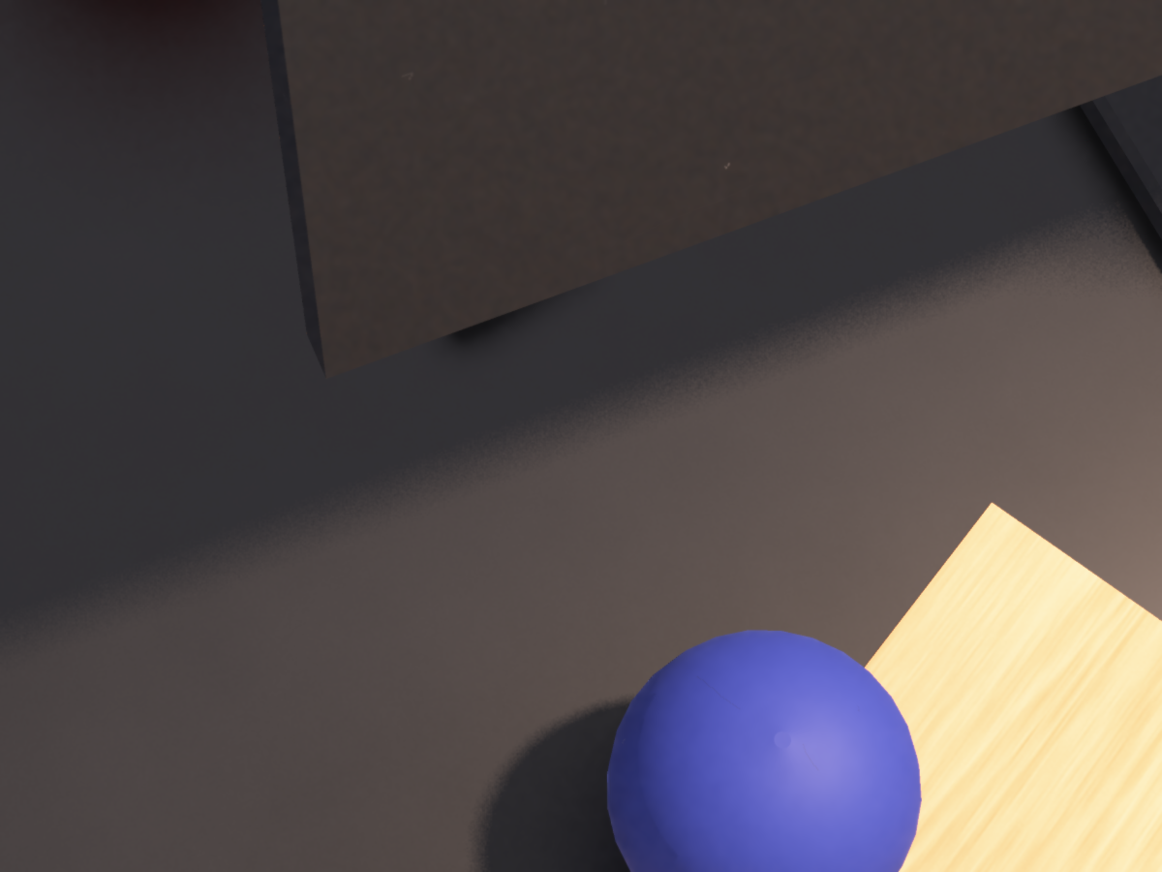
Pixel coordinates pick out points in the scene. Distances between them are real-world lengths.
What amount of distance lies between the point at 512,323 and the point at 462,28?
215mm

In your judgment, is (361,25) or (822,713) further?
(822,713)

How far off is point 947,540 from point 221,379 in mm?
154

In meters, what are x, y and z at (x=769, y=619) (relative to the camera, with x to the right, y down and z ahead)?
(0.038, 0.037, 0.465)

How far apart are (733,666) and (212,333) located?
14.5 cm

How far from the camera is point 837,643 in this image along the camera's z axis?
46.3cm

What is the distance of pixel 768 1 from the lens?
301 mm

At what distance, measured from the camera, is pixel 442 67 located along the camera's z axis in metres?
0.282

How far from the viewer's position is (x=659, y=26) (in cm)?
29.5

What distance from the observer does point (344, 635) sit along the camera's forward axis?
460mm

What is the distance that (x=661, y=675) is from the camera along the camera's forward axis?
1.364 ft

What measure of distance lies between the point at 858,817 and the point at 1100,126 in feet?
0.620

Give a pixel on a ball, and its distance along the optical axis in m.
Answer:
(763,763), 0.393 m

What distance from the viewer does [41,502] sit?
469mm

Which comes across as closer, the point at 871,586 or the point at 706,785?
the point at 706,785

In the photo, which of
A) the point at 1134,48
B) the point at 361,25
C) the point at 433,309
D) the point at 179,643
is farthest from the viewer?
the point at 179,643

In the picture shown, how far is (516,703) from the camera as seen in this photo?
0.455 meters

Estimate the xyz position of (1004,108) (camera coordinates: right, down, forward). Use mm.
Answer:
(65, -51, 358)
